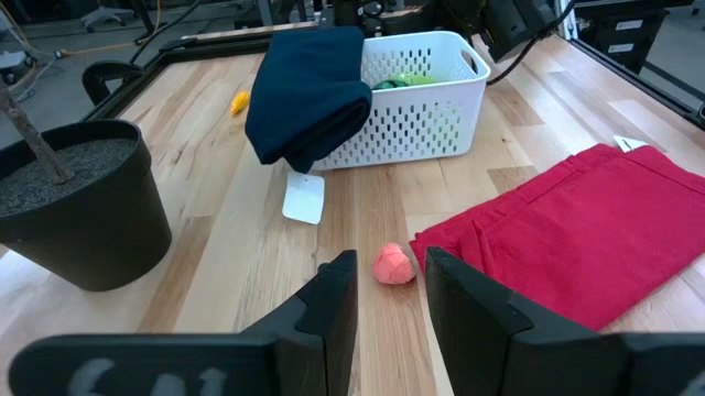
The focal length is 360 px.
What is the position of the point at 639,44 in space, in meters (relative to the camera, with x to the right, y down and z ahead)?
(0.576, -0.320, 0.717)

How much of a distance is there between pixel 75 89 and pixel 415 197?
12.704ft

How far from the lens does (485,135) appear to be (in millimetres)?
401

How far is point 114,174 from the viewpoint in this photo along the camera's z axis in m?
0.23

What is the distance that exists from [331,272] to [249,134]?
0.27 m

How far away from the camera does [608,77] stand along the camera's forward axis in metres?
0.48

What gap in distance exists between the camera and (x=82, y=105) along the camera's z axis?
9.281 feet

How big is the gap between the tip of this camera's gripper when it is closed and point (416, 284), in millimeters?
162

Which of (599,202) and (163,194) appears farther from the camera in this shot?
(163,194)

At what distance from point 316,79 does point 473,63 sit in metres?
0.16

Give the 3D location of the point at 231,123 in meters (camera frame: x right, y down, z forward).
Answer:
(-0.168, -0.106, 0.484)

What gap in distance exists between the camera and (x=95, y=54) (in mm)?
3536

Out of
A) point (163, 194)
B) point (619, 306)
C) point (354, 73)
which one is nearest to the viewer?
point (619, 306)

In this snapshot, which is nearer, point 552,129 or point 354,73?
point 354,73

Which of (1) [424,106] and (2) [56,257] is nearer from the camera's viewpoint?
(2) [56,257]

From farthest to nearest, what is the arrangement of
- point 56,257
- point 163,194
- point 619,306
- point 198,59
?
1. point 198,59
2. point 163,194
3. point 56,257
4. point 619,306

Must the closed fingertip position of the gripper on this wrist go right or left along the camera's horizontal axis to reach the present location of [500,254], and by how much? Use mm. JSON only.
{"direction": "right", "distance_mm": 96}

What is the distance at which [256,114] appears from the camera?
325 millimetres

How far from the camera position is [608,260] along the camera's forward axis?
24.9 cm

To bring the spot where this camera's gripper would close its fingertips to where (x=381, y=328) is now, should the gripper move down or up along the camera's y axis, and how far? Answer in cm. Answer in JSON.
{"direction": "down", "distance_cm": 6.6}

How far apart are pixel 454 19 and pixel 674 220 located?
37.1 cm

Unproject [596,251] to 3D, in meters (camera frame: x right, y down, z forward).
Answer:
(0.174, 0.036, 0.255)

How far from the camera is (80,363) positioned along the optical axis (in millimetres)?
36

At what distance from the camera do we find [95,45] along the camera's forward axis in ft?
11.44

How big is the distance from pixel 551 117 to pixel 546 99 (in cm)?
4.7

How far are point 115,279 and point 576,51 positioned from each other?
0.68 m

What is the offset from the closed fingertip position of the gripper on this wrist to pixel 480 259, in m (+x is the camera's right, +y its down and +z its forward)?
(0.077, 0.021, 0.137)
